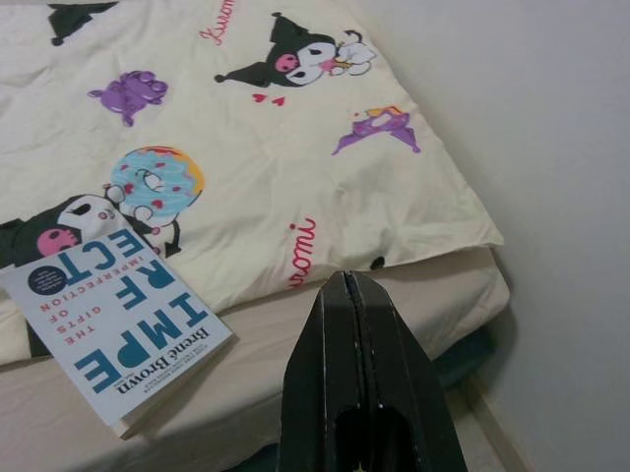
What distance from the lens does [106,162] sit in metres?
0.56

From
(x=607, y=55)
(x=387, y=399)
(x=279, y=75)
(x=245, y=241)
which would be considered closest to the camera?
(x=387, y=399)

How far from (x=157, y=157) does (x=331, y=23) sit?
0.42 metres

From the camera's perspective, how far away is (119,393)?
15.20 inches

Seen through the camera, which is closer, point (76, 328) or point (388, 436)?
point (388, 436)

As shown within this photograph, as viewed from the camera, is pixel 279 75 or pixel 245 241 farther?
pixel 279 75

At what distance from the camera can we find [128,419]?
1.295 feet

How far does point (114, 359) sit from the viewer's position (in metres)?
0.41

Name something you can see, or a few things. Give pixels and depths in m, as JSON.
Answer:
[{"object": "book", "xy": [112, 329], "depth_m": 0.423}]

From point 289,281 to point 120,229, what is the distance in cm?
22.0

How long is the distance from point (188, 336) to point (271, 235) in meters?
0.15

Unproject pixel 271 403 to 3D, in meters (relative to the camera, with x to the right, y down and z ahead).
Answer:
(-0.053, 0.186, 0.454)

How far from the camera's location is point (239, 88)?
2.213 ft

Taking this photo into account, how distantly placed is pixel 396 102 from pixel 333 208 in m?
0.22

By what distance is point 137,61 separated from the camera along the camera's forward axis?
680mm

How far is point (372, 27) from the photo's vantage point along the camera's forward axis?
0.73 m

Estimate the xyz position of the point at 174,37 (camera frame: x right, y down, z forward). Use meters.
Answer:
(-0.257, -0.355, 0.718)

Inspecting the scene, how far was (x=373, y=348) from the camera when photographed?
7.8 centimetres
